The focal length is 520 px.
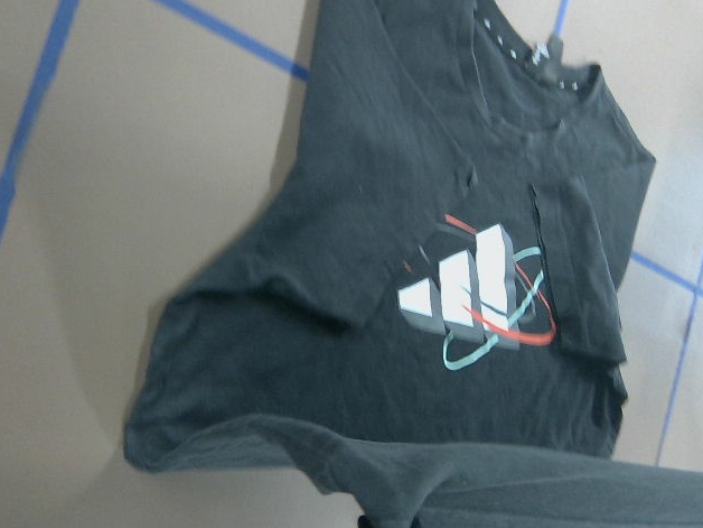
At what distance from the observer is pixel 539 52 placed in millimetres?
508

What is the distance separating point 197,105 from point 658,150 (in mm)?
563

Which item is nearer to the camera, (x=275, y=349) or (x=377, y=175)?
(x=275, y=349)

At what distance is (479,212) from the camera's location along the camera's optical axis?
0.49 m

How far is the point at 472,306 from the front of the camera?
497mm

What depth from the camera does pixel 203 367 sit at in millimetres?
363

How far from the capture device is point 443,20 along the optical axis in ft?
1.46

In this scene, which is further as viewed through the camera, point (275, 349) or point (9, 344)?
point (275, 349)

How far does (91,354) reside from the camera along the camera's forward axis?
327 millimetres

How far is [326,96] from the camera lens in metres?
0.40

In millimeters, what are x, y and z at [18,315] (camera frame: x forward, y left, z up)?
(305, 196, -30)

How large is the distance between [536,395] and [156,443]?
38.4cm

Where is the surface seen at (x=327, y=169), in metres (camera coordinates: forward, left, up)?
(0.402, 0.019, 0.073)

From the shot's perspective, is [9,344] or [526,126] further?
[526,126]

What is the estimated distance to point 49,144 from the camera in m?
0.31

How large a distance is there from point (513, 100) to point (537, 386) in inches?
11.57

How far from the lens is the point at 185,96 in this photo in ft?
1.13

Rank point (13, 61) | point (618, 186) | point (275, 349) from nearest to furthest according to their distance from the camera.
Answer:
point (13, 61) < point (275, 349) < point (618, 186)

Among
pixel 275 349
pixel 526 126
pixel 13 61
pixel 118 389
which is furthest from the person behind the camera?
pixel 526 126

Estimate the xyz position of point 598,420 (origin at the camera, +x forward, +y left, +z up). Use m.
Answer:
(0.614, -0.292, -0.186)

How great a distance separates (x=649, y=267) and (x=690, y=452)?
1.010ft

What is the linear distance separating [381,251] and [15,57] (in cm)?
27.8

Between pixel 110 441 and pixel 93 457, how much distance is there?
14 mm
